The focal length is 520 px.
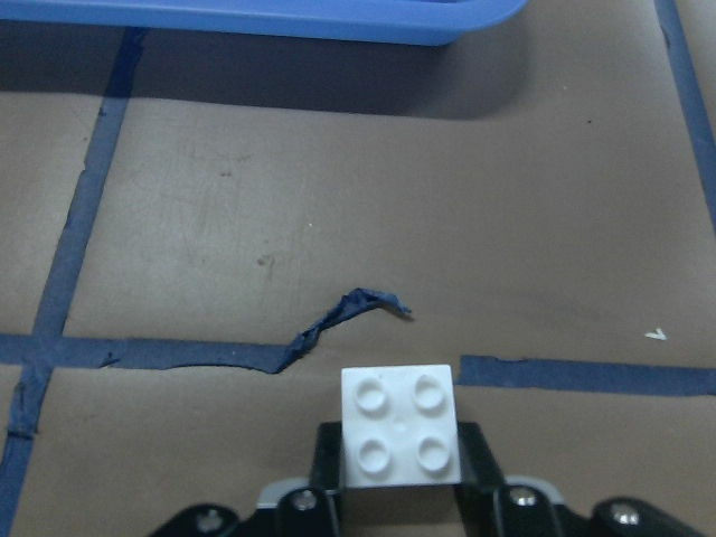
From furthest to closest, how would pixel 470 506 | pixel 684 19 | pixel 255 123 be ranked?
pixel 684 19, pixel 255 123, pixel 470 506

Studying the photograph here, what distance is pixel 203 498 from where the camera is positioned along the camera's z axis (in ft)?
0.503

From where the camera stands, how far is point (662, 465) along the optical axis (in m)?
0.162

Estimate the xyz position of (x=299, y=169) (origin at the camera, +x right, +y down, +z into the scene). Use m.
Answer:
(-0.023, -0.038, 0.200)

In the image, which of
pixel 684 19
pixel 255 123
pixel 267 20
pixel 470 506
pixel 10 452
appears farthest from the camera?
pixel 684 19

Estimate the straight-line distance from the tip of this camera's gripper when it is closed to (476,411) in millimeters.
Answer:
29

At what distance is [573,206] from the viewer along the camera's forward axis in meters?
0.199

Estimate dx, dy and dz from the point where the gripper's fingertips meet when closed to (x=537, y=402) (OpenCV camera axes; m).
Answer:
(0.046, -0.014, 0.009)

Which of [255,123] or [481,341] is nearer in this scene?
[481,341]

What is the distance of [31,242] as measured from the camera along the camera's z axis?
0.602ft

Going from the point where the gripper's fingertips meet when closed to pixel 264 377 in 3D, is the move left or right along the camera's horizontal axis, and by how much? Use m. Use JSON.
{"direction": "left", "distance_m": 0.043}

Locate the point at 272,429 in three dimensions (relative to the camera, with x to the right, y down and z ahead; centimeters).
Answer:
(-2.7, 5.0, 16.2)

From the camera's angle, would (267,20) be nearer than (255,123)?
Yes

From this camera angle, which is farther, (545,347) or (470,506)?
(545,347)

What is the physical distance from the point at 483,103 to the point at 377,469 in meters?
0.152

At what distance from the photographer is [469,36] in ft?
0.758

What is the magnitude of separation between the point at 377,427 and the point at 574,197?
0.119 meters

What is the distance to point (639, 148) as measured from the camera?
0.692 ft

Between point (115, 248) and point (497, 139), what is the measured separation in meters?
0.151

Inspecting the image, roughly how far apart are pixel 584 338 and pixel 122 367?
15.4 cm

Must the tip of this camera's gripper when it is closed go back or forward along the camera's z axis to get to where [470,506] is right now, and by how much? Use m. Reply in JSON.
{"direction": "back", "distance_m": 0.029}

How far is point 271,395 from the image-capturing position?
166 mm

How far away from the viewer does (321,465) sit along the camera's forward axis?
5.17 inches

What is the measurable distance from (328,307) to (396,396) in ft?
0.144

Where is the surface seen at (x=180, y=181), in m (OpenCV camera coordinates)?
(-0.068, -0.033, 0.196)

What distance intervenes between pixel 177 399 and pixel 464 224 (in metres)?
0.116

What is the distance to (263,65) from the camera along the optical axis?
0.219 meters
